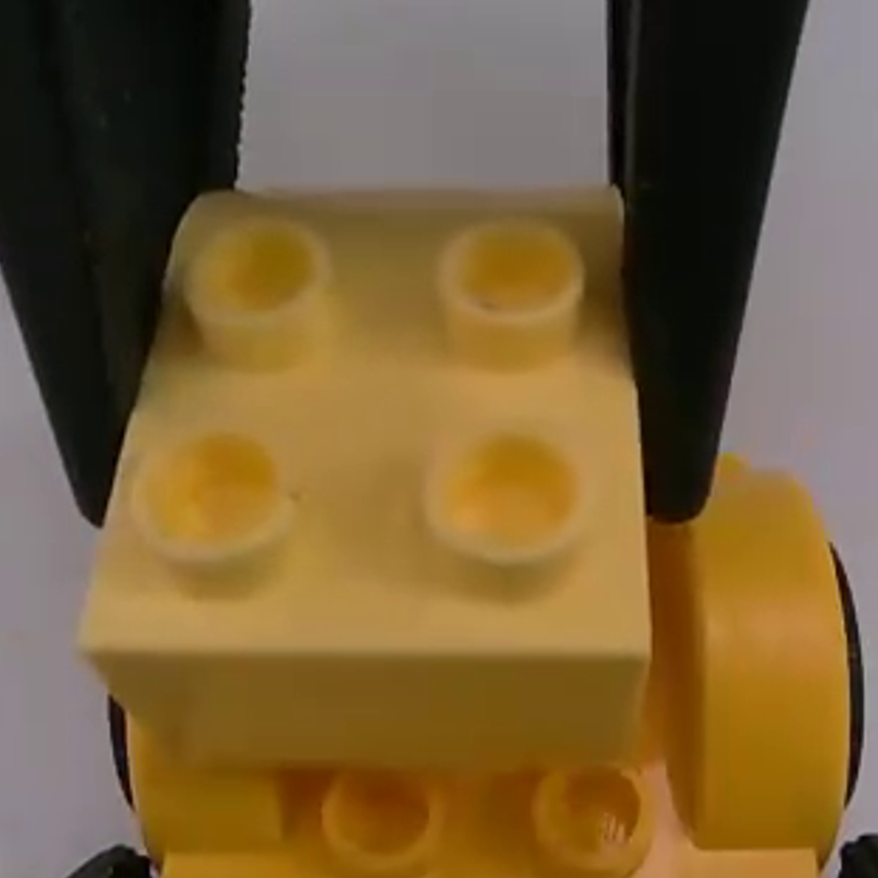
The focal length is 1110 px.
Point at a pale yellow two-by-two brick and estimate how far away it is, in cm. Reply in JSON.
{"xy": [374, 622], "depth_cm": 6.2}
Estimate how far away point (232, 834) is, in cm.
8.3
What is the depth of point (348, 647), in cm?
6.1
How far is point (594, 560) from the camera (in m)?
0.063
